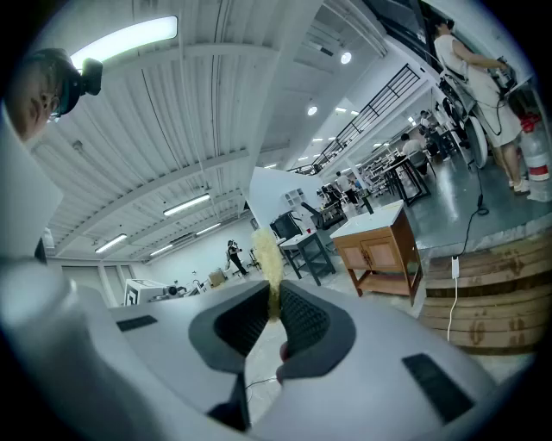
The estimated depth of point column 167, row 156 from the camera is 1.64m.
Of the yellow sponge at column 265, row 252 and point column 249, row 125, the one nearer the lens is the yellow sponge at column 265, row 252.
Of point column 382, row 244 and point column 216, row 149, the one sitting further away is point column 216, row 149.
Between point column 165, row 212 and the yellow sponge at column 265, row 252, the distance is 3.48m.
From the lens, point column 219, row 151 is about 2.27m away.
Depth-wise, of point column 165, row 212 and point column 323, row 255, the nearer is point column 323, row 255.
